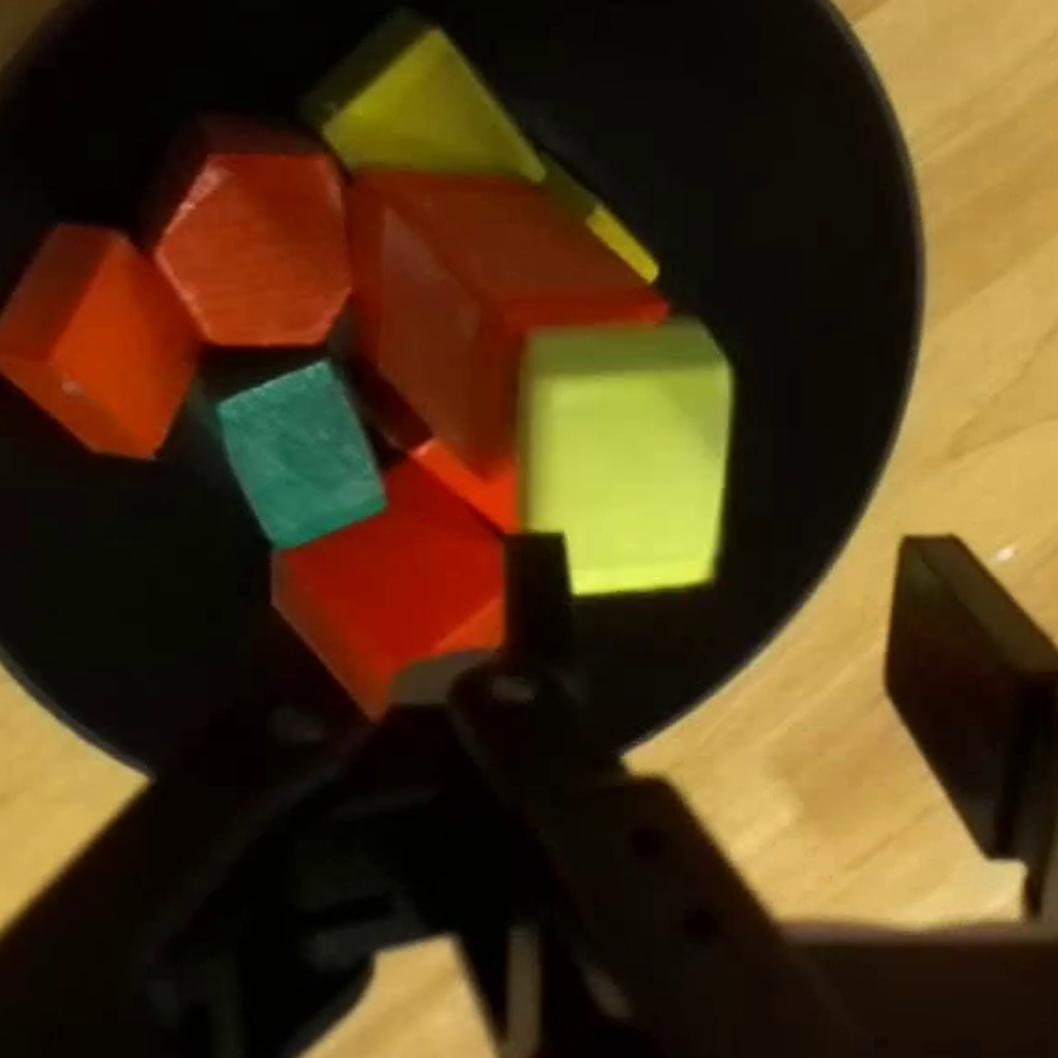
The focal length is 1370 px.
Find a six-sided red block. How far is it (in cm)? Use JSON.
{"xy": [254, 250], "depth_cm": 24.0}
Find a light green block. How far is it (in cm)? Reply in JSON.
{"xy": [626, 468], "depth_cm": 19.7}
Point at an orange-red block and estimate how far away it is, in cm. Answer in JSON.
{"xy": [107, 343], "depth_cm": 22.8}
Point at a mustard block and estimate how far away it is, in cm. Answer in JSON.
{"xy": [433, 122], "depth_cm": 24.1}
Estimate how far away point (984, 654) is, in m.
0.14
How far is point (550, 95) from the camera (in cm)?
26.4
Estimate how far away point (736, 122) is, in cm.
24.6
